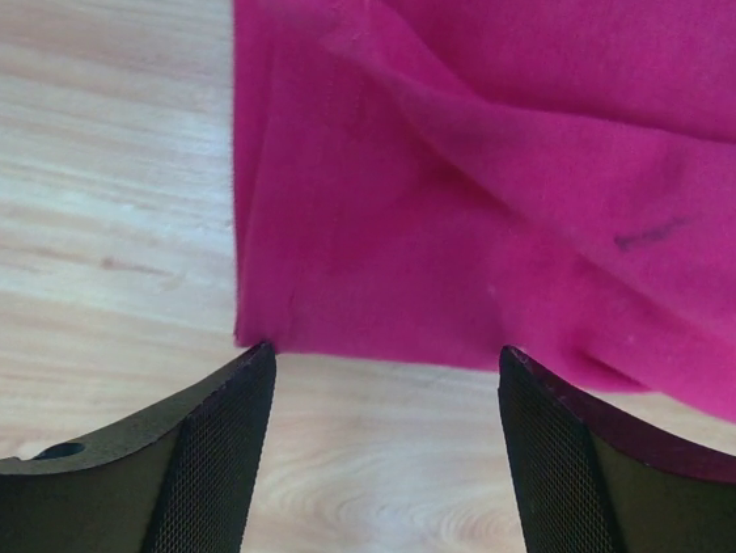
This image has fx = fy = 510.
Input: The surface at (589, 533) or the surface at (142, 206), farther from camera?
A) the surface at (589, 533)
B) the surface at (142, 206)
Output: B)
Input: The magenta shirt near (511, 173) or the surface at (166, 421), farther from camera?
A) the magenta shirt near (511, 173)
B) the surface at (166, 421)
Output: A)
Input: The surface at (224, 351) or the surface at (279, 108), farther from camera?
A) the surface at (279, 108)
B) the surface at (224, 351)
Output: B)
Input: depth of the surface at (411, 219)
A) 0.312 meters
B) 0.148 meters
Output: B)
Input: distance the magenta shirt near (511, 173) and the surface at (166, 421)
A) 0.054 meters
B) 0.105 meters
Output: B)
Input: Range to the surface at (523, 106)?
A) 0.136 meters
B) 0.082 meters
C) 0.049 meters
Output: A)
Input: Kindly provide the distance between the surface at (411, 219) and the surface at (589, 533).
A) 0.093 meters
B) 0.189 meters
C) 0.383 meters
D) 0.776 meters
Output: A)
